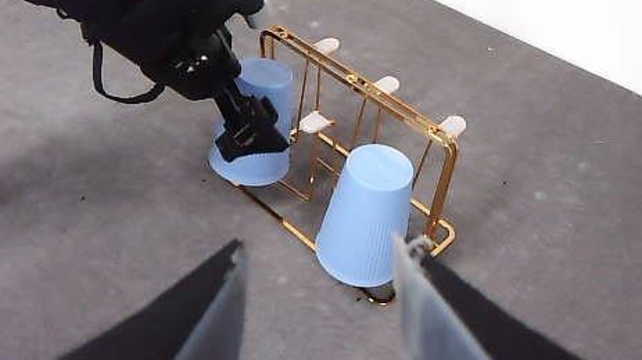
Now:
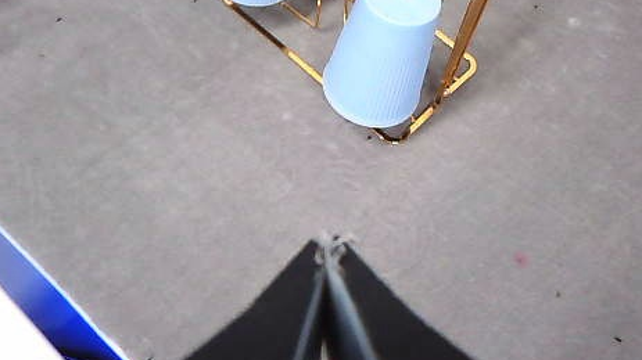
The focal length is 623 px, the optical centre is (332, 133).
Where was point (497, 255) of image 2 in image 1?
out of view
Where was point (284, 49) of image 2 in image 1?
[282, 220]
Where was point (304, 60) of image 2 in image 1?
[298, 229]
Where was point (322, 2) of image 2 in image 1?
[314, 179]
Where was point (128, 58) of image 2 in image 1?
[140, 231]
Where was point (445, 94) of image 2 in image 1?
hidden
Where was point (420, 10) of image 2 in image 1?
[396, 177]
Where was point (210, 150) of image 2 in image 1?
hidden
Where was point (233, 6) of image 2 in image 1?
[238, 186]
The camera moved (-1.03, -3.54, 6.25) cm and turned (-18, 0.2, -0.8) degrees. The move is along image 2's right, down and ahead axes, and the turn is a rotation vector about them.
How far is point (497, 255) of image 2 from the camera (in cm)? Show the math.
Match in image 1: out of view, so can't triangulate
Depth ~ 49.7 cm
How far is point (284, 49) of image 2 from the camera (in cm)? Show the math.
Match in image 1: (282, 220)
Lens distortion: small
With the camera's turn undone = (282, 220) rotated by (18, -0.2, 0.8) degrees = (280, 22)
Disparity in y = 22 - 49 = -27 px
Pixels from centre = 22 - 133 = -111 px
Depth = (focal length * move down - pixels from centre * move ahead) / disparity = (623 * (-3.54) - (-111) * 6.25) / (-27) = (-2205.42 - (-693.75)) / (-27) = -1511.67 / (-27) = 56.0 cm
